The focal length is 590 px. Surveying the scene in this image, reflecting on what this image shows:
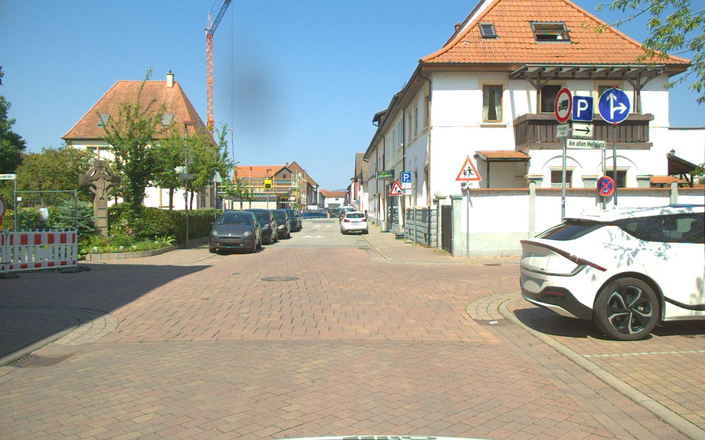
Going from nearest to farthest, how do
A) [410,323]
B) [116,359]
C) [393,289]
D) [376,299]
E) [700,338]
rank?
[116,359] → [700,338] → [410,323] → [376,299] → [393,289]

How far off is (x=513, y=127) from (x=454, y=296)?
13.7 meters

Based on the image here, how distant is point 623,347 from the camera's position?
22.0ft

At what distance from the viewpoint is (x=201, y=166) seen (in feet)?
86.3

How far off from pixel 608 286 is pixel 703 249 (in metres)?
1.25

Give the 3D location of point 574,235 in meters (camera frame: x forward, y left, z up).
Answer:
(7.26, -2.65, -0.22)

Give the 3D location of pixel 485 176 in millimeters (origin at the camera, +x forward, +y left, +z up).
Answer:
(22866, -4918, 1468)

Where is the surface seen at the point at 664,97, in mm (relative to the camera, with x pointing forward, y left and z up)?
(23000, -11882, 4407)

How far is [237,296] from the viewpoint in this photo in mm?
10620

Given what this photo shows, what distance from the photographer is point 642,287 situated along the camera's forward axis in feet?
23.0

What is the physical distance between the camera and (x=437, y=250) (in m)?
20.6

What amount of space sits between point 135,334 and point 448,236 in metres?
14.4

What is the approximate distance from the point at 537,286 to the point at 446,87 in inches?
631

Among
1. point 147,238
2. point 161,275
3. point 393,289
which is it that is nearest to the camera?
point 393,289

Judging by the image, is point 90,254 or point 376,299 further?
point 90,254

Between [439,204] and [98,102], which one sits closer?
[439,204]

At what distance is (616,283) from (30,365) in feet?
21.2

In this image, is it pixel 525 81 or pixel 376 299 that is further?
pixel 525 81

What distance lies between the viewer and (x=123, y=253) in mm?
18761

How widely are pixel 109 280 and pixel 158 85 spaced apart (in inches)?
2011

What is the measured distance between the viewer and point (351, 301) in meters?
10.0

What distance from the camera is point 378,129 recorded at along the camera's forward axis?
4437 cm

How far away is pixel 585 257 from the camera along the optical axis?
7.12 m
